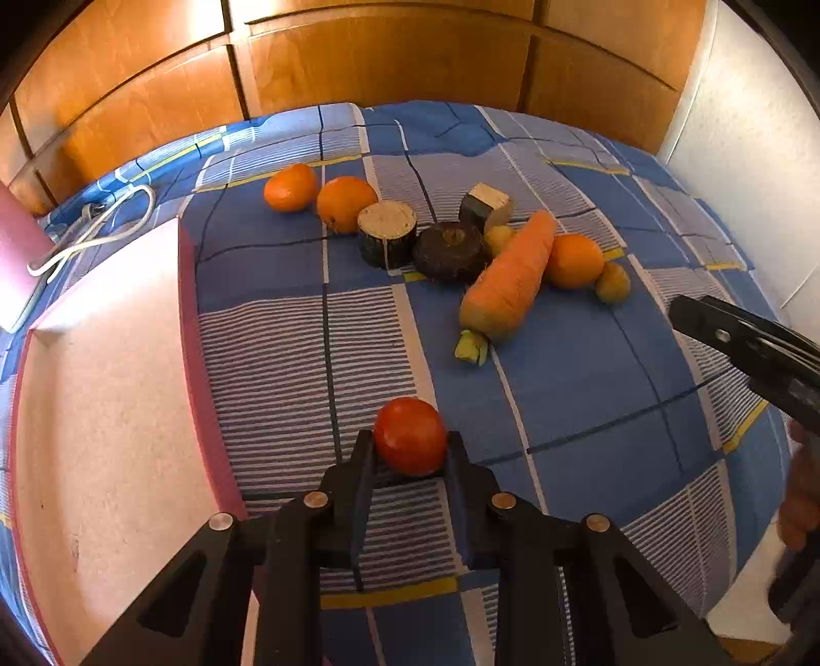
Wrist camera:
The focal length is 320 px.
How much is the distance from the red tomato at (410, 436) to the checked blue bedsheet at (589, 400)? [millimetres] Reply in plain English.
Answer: From the red tomato at (410, 436) to the checked blue bedsheet at (589, 400) it is 97 millimetres.
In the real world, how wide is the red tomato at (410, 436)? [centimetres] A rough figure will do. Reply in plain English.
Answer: From the image, the width of the red tomato at (410, 436) is estimated at 3 centimetres.
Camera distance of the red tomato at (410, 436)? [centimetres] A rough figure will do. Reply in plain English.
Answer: The z-distance from the camera to the red tomato at (410, 436) is 11 centimetres.
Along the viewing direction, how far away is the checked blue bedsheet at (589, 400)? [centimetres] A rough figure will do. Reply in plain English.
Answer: From where the picture was taken, the checked blue bedsheet at (589, 400) is about 14 centimetres away.
